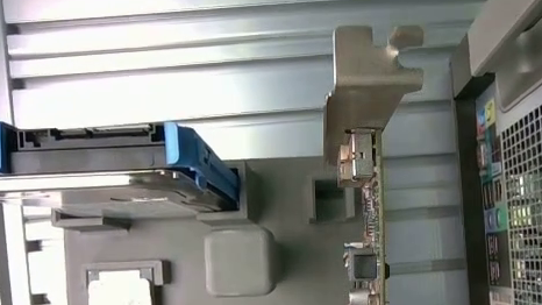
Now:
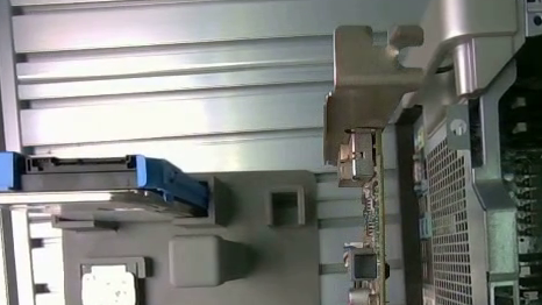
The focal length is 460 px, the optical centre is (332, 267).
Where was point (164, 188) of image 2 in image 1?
[198, 168]
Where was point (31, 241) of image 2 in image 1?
[28, 244]
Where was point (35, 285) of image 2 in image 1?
[33, 296]
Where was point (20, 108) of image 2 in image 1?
[12, 89]
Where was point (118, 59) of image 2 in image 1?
[126, 30]
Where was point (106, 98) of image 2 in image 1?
[113, 75]
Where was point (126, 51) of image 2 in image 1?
[135, 20]
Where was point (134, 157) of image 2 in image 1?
[161, 126]
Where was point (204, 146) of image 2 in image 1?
[228, 129]
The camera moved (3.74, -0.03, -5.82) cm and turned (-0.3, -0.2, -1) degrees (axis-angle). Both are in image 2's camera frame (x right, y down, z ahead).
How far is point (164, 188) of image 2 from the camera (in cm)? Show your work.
Match in image 1: (198, 168)
Lens distortion: small
With the camera's turn undone = (198, 168) rotated by (0.3, 0.2, 1) degrees = (201, 163)
Disparity in x = 201 - 164 = 37 px
Pixels from centre = 201 - 332 = -131 px
Depth = (focal length · move right - pixels from centre · move ahead) / disparity = (460 · 3.74 - (-131) · (-5.82)) / 37 = (1720.4 - 762.42) / 37 = 957.98 / 37 = 25.9 cm
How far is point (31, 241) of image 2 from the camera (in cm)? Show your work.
Match in image 1: (28, 244)
Lens distortion: small
With the camera's turn undone = (28, 244) rotated by (0.3, 0.2, 1) degrees = (31, 236)
Disparity in y = 236 - 241 = -5 px, too small to triangulate
Estimated depth ≈ 40.0 cm
